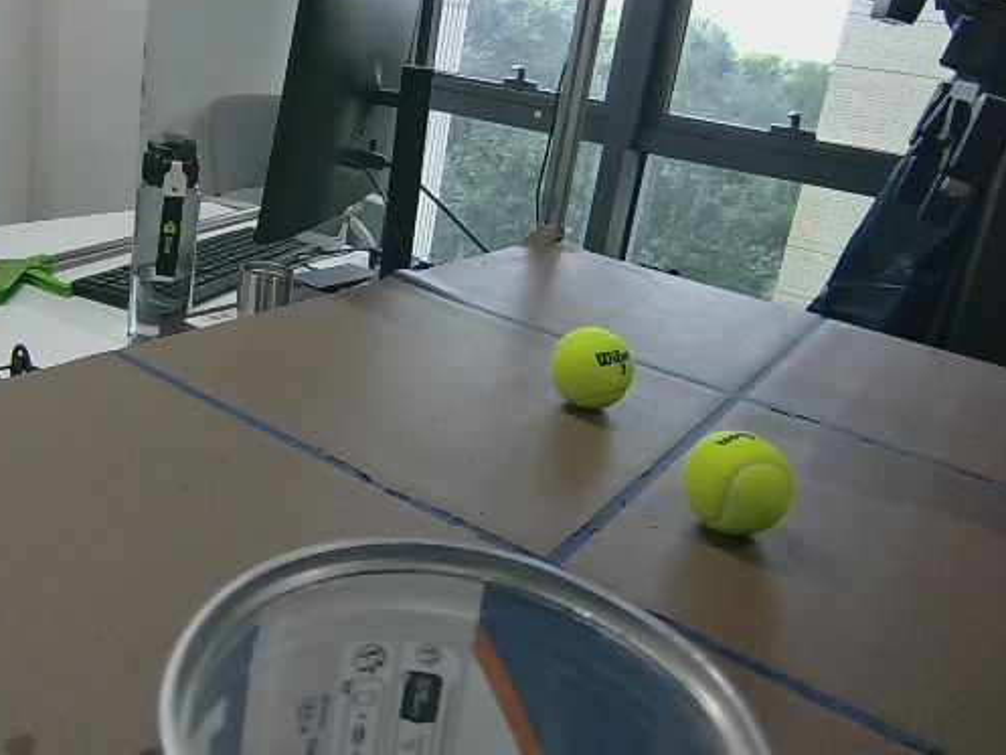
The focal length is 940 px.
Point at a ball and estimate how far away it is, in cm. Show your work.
Position in the image: (737, 480)
Endpoints: (683, 482), (792, 482)
Size in pixels = 792 - 683 = 109 px
Actual size ≈ 6.6 cm
Depth = focal length * actual size / size in pixels = 940 * 6.6 / 109 = 56.9 cm
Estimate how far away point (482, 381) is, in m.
0.815
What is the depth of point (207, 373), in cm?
75.4
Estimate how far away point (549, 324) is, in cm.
100.5
